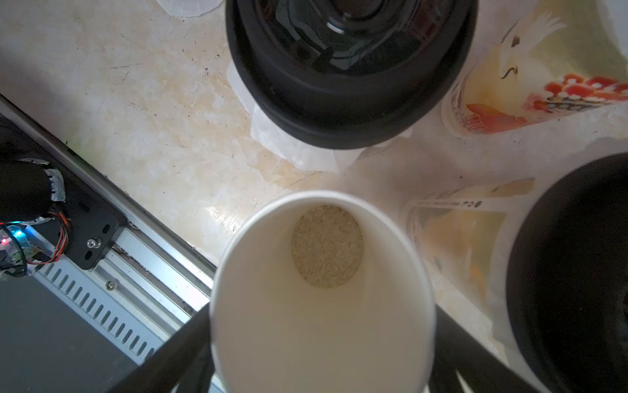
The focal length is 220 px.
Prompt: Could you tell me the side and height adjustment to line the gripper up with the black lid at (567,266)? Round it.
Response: The alignment correction needed for the black lid at (567,266) in the tool frame is 8 centimetres to the right and 4 centimetres up.

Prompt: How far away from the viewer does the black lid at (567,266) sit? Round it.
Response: The black lid at (567,266) lies at roughly 7 centimetres from the camera.

